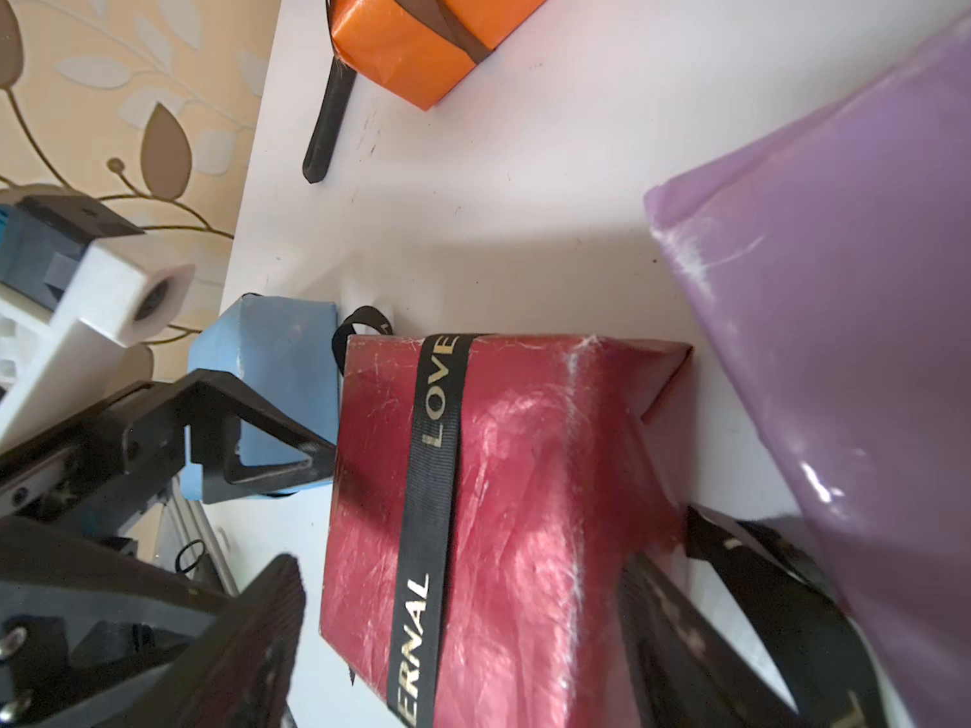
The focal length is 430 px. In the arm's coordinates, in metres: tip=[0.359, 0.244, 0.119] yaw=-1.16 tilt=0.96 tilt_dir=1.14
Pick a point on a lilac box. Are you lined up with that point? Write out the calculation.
Lilac box: at (897, 356)
Where the gripper would land if lowered straight down: (543, 549)
Gap right in the picture ≈ 0.075 m
Gap up in the picture ≈ 0.042 m
Picture right, in the arm's axes = (cos(yaw), sin(yaw)) = (cos(-1.16), sin(-1.16)) = (0.399, -0.917)
Picture up, in the arm's axes = (-sin(yaw), cos(yaw)) = (0.917, 0.399)
Move = gap right · picture right + gap up · picture up = 0.075 · (0.399, -0.917) + 0.042 · (0.917, 0.399) = (0.068, -0.052) m
Goal = tip + move = (0.359, 0.244) + (0.068, -0.052) = (0.427, 0.192) m
Length of the move = √(0.068² + (-0.052)²) = 0.086 m
Lined up (within 0.02 m)? 0.086 ≥ 0.02, so no
